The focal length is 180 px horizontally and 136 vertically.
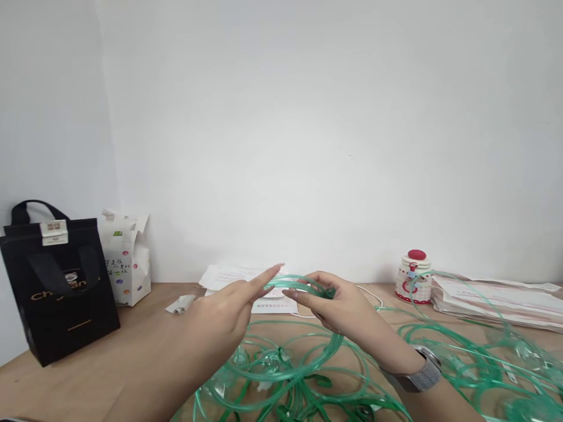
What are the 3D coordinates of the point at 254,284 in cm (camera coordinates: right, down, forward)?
(-2.9, 10.2, 19.3)

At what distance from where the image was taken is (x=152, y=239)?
57.8 centimetres

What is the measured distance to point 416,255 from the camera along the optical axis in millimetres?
514

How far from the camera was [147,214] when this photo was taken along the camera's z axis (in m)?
0.559

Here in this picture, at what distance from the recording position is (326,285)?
232 mm

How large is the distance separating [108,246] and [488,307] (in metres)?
0.942

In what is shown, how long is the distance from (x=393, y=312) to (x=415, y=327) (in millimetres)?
61

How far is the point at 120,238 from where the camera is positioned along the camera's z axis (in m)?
0.469

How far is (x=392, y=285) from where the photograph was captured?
627mm

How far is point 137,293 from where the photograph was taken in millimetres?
475

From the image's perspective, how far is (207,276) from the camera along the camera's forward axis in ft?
1.644

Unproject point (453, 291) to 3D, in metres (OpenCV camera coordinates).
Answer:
(0.428, 0.267, 0.483)

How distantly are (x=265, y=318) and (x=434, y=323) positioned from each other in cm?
38.7

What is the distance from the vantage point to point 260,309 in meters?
0.459

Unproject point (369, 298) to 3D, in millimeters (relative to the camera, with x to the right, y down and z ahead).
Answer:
(248, 329, 535)
